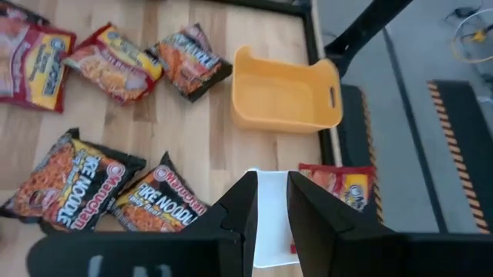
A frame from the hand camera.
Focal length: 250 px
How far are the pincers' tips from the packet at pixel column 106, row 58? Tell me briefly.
Roughly 42.2 cm.

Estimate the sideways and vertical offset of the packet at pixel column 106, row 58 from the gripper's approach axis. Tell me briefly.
It's 25.0 cm left and 3.9 cm up.

